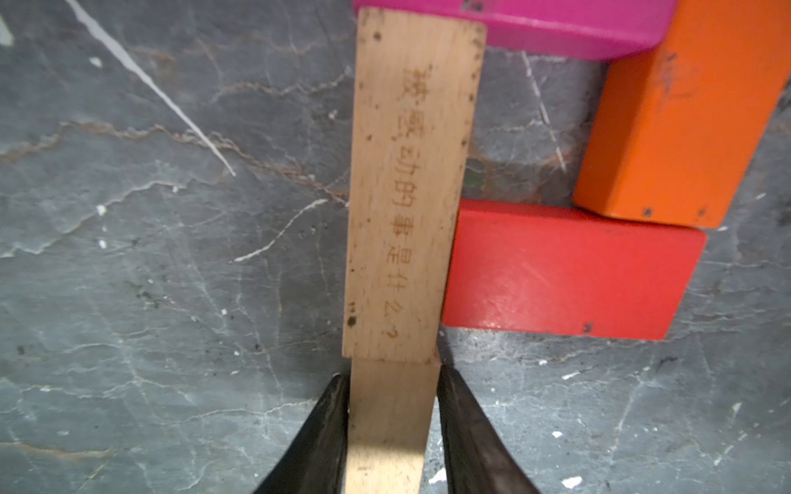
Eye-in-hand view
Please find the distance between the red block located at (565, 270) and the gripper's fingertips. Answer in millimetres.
66 millimetres, roughly.
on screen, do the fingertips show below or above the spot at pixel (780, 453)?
In the photo, the fingertips are above the spot at pixel (780, 453).
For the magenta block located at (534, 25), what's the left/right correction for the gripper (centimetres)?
It's 2.6 centimetres right.
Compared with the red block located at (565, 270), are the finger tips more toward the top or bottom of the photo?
The finger tips are closer to the bottom edge than the red block located at (565, 270).
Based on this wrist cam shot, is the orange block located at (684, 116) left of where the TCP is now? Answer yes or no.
no
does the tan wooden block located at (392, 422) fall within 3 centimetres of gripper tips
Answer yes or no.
yes
